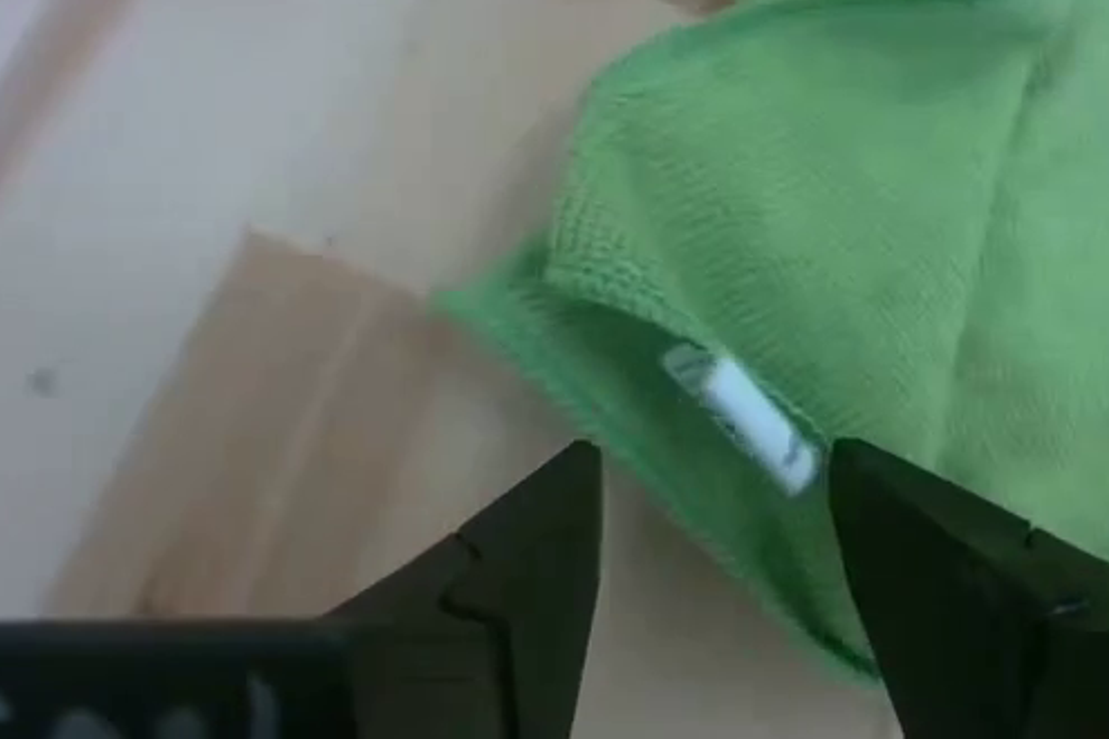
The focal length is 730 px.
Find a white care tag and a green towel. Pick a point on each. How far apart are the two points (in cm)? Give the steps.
White care tag: pixel (713, 377), depth ~ 10.5 cm
Green towel: pixel (966, 182), depth ~ 13.5 cm
Gap in the image plane ~ 6.1 cm
Depth gap = 13.5 - 10.5 = 3.0 cm
Distance = sqrt(gap in the image plane**2 + depth gap**2) = sqrt(6.1**2 + 3.0**2) = 6.8 cm
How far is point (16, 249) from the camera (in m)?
0.108
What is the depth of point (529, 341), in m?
0.112
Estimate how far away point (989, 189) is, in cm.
14.0
